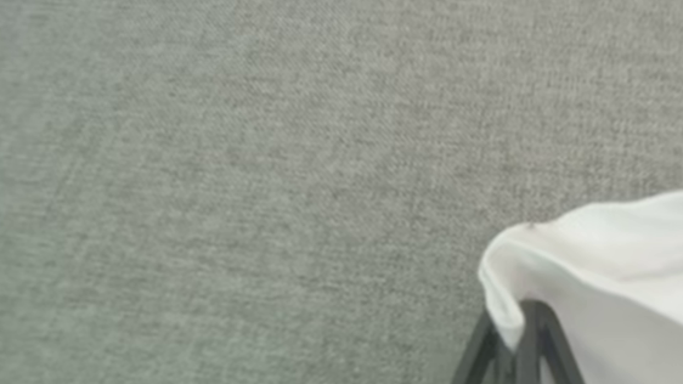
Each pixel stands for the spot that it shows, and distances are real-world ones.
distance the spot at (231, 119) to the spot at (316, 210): 31 mm
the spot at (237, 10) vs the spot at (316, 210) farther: The spot at (237, 10)
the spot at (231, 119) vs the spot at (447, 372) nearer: The spot at (447, 372)
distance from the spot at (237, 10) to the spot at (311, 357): 91 mm
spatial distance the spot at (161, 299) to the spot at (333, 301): 32 mm
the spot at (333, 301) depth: 109 mm
